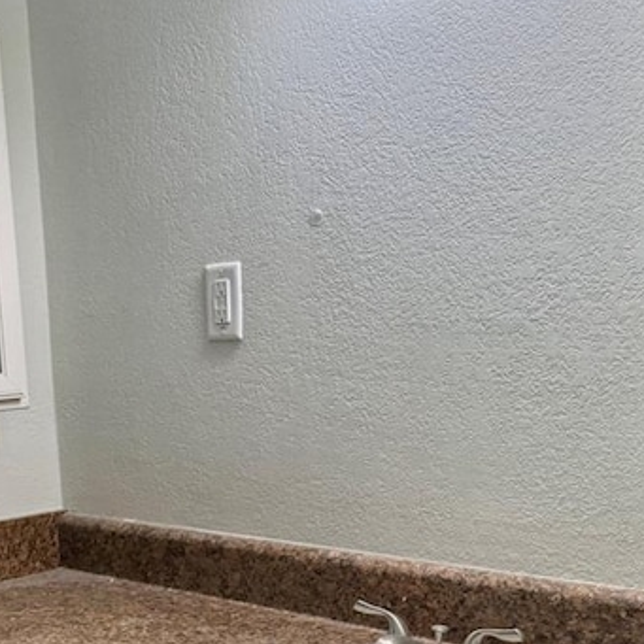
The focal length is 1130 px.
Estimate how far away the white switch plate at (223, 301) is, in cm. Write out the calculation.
Edge pixels: (222, 262), (224, 341)
True size ≈ 11.3 cm
Size in the image = sqrt((224 - 222)^2 + (341 - 262)^2) = 79 px
Depth = focal length * true size / size in the image = 1130 * 11.3 / 79 = 161.6 cm
